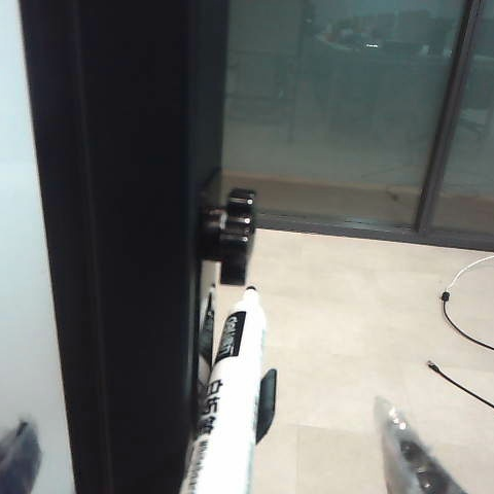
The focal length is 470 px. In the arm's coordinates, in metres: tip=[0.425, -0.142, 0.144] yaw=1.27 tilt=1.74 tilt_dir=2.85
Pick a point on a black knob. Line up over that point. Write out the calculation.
Black knob: at (231, 220)
Spot straight below the gripper: (205, 469)
Offset right in the image ≈ 0.001 m
Offset up in the image ≈ 0.019 m
Image right, in the arm's axes = (cos(yaw), sin(yaw)) = (cos(1.27), sin(1.27)) = (0.296, 0.955)
Image up, in the arm's axes = (-sin(yaw), cos(yaw)) = (-0.955, 0.296)
Move = offset right × image right + offset up × image up = 0.001 × (0.296, 0.955) + 0.019 × (-0.955, 0.296) = (-0.018, 0.007) m
Goal = tip + move = (0.425, -0.142) + (-0.018, 0.007) = (0.407, -0.135) m
Distance to move = √((-0.018)² + 0.007²) = 0.019 m
Lined up before the move (within 0.02 m)? 0.019 < 0.02, so yes
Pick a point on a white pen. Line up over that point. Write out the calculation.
White pen: at (234, 382)
Spot straight below the gripper: (205, 469)
Offset right in the image ≈ 0.004 m
Offset up in the image ≈ 0.027 m
Image right, in the arm's axes = (cos(yaw), sin(yaw)) = (cos(1.27), sin(1.27)) = (0.296, 0.955)
Image up, in the arm's axes = (-sin(yaw), cos(yaw)) = (-0.955, 0.296)
Move = offset right × image right + offset up × image up = 0.004 × (0.296, 0.955) + 0.027 × (-0.955, 0.296) = (-0.025, 0.012) m
Goal = tip + move = (0.425, -0.142) + (-0.025, 0.012) = (0.400, -0.130) m
Distance to move = √((-0.025)² + 0.012²) = 0.028 m
Lined up before the move (within 0.02 m)? 0.028 ≥ 0.02, so no
